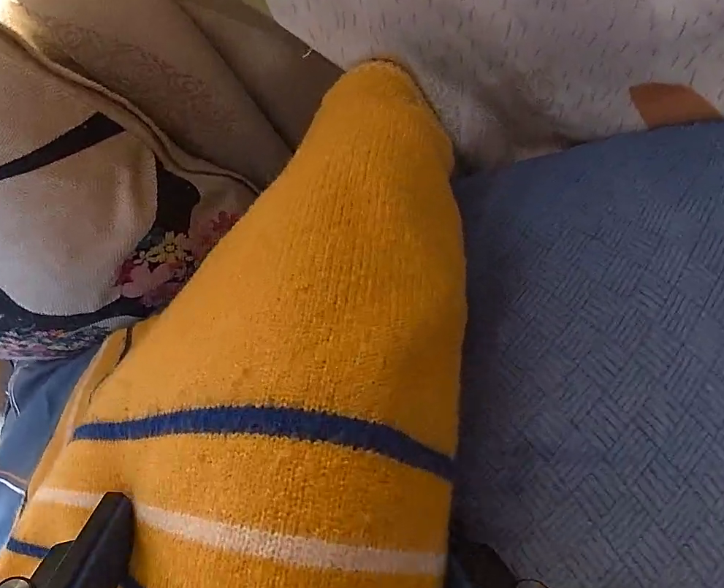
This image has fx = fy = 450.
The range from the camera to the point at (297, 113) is 21.0 cm.
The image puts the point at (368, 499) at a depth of 7.4 cm.
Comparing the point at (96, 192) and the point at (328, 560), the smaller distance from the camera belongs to the point at (328, 560).
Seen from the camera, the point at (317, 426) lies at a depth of 7.9 cm.
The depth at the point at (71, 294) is 19.3 cm.
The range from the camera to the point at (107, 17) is 13.4 cm.
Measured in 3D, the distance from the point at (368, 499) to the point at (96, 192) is 16.1 cm.
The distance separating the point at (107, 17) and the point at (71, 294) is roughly 13.7 cm.
